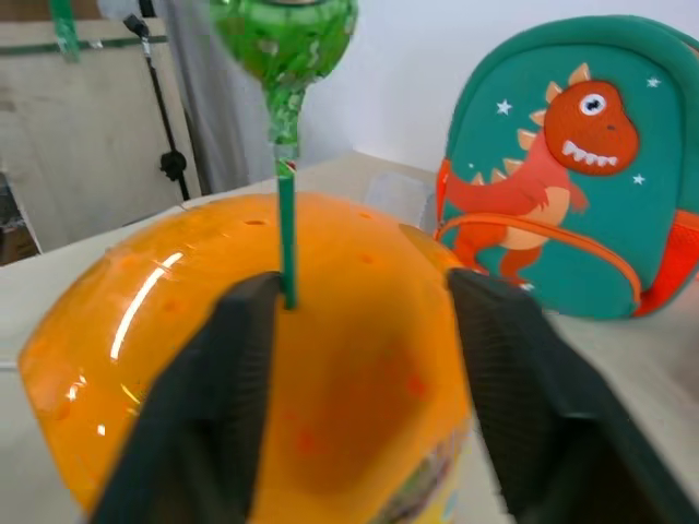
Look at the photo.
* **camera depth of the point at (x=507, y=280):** 45.1 centimeters
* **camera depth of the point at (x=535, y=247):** 42.6 centimeters
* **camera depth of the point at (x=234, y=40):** 9.1 centimeters
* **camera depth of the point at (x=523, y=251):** 43.3 centimeters
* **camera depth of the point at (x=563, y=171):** 40.6 centimeters
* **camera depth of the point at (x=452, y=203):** 47.7 centimeters
